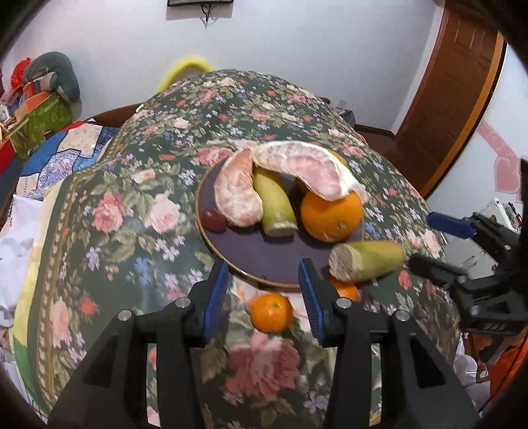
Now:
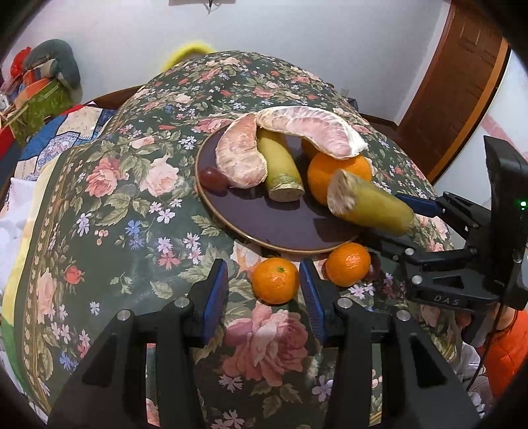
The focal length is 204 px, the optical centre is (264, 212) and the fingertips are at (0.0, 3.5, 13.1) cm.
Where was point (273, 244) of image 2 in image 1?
[269, 280]
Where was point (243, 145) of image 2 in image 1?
[240, 184]
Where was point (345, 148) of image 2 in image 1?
[336, 189]
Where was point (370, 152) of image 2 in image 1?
[363, 177]
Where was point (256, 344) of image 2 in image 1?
[255, 366]
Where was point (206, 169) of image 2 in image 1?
[205, 210]
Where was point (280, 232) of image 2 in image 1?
[276, 267]
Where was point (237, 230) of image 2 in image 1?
[236, 268]
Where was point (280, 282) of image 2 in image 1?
[275, 315]
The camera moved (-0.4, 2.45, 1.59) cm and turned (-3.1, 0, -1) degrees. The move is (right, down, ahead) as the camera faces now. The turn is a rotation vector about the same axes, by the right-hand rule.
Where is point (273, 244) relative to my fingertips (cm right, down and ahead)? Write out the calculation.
Same point in image 1: (269, 280)
Lens distortion: too large to triangulate
Depth by eye ≈ 15.3 cm
Right of the camera = (x − centre x) × depth / focal length = (273 − 264) × 15.3 / 204 = 0.7 cm
Down from the camera = (y − centre y) × depth / focal length = (244 − 212) × 15.3 / 204 = 2.4 cm
Offset = (right, down, depth) − fingertips = (0.7, 2.4, 15.3) − (0.0, 3.5, 13.1) = (0.7, -1.1, 2.2) cm
Would closing now pinch that exact spot? no
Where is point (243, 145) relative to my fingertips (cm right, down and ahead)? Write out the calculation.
Same point in image 1: (240, 184)
Lens distortion: too large to triangulate
Depth by eye ≈ 19.0 cm
Right of the camera ≈ -2.0 cm
Down from the camera ≈ -6.5 cm
Offset = (right, down, depth) − fingertips = (-2.0, -6.5, 19.0) − (0.0, 3.5, 13.1) = (-2.0, -10.0, 5.9) cm
Would closing now pinch that exact spot? no
